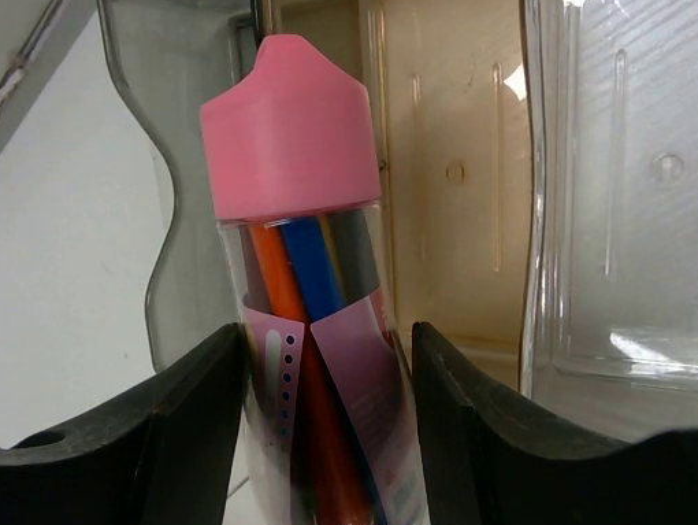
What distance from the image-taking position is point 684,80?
17.2cm

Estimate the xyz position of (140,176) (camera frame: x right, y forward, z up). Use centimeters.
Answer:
(-11.9, 30.9, 4.9)

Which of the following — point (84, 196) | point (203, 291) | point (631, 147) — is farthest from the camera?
point (84, 196)

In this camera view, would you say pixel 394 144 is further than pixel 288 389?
Yes

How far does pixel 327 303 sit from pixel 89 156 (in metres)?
0.265

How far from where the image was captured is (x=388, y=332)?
0.136m

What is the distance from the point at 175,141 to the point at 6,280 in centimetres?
26.3

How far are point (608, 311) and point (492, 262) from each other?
0.046m

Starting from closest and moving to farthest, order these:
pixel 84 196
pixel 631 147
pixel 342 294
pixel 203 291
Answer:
pixel 342 294, pixel 631 147, pixel 203 291, pixel 84 196

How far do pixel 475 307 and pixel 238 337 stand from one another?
119mm

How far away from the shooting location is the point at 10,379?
43.2cm

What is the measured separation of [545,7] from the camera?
0.185 meters

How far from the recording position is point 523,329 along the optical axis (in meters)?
0.211

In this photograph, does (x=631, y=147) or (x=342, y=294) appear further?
(x=631, y=147)

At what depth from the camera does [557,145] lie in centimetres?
19.5

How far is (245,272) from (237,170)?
0.024 metres

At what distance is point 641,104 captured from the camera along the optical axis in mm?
180

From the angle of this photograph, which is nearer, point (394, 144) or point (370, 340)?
point (370, 340)

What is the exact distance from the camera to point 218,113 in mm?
124

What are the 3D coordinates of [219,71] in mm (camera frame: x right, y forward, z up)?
(-54, 225, 79)

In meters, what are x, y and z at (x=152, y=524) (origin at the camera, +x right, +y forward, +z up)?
(-0.027, 0.074, -0.036)

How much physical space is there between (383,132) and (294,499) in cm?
14.7

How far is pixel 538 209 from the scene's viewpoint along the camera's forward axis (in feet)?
0.649
